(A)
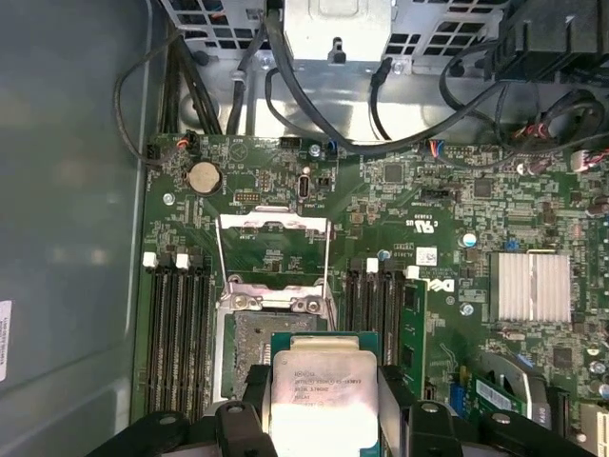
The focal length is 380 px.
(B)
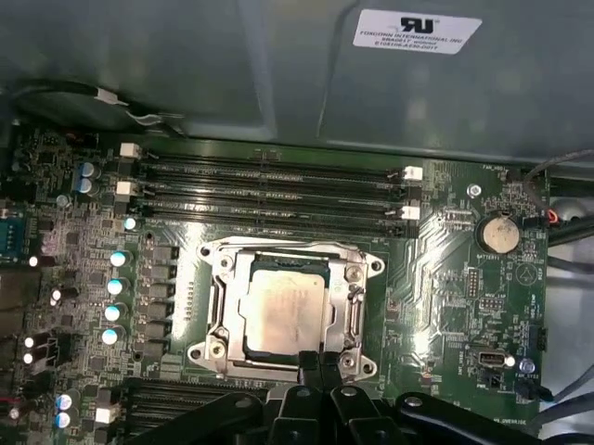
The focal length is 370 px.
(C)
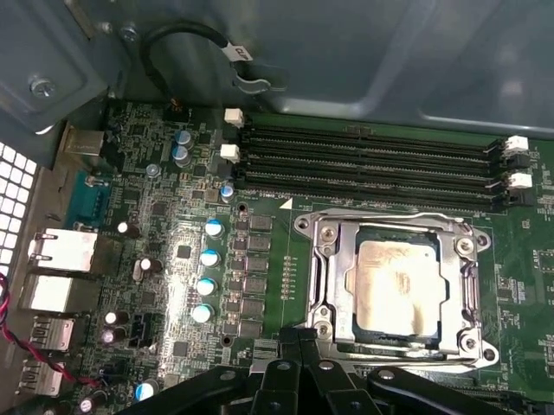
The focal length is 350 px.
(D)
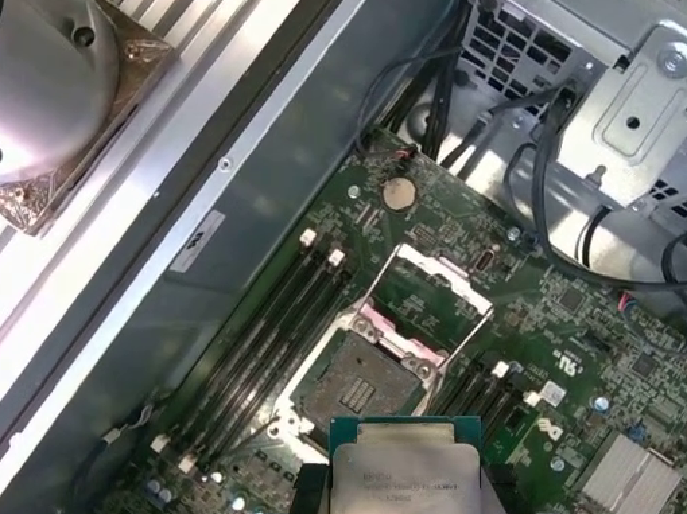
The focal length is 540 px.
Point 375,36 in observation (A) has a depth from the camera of 16.8 centimeters.
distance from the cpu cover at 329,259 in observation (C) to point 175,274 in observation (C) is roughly 7.7 centimeters
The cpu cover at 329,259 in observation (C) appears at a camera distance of 16.9 centimeters.
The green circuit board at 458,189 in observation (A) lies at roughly 24.4 centimeters from the camera.
